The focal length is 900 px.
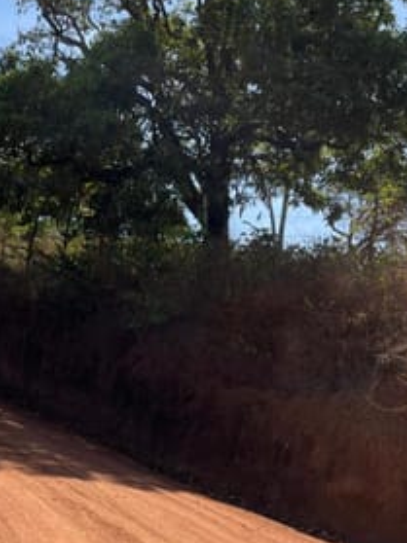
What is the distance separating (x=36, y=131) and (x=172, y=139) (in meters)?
2.63

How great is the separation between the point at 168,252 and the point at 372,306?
501 centimetres

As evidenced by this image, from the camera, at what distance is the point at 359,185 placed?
1773 centimetres

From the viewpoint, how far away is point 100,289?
16.9m

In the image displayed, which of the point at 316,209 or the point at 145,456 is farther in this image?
the point at 316,209

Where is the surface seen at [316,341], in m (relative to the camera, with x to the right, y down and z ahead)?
(1.54, 0.94, 12.61)

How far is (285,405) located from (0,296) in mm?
10204

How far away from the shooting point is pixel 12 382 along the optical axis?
18.5m

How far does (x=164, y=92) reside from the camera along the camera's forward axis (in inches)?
621

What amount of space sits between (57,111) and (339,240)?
518cm

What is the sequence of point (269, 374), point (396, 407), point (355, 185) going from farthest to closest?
1. point (355, 185)
2. point (269, 374)
3. point (396, 407)

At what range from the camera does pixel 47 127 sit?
589 inches

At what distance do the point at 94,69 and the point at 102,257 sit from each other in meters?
3.94

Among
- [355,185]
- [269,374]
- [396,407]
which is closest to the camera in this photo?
[396,407]

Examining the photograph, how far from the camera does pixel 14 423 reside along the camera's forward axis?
13726mm

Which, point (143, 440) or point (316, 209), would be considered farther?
point (316, 209)

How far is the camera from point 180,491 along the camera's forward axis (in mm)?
10996

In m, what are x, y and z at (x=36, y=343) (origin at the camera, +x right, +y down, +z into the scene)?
(-3.42, 1.45, 18.40)

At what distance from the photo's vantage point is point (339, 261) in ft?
45.5

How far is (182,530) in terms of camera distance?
8.58m

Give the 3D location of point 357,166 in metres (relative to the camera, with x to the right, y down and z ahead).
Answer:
(2.97, -2.04, 17.41)

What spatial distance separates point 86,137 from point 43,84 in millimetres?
1219
